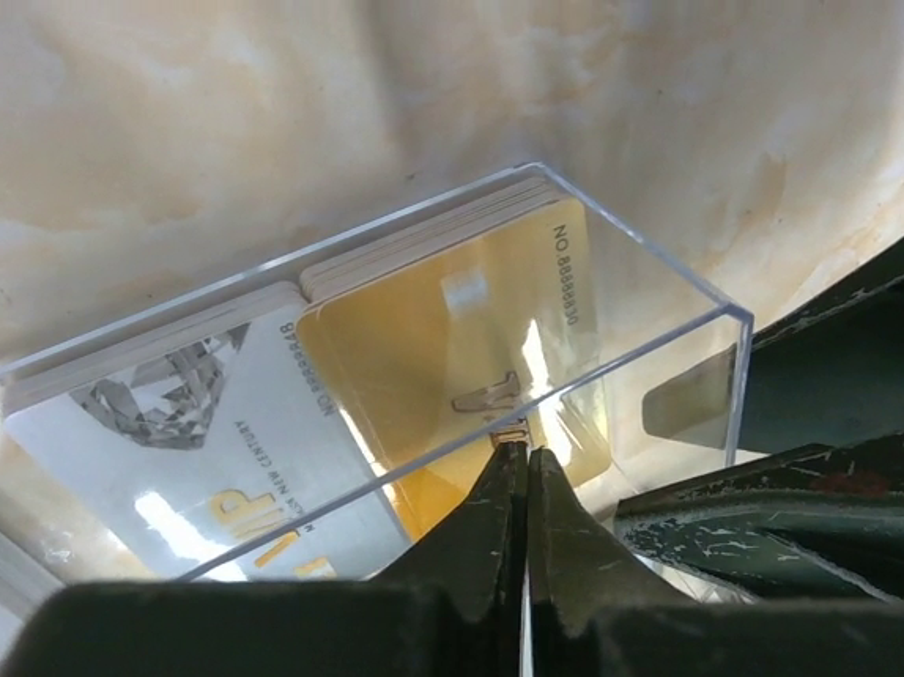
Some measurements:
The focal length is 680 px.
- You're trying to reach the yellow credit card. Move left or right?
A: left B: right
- A
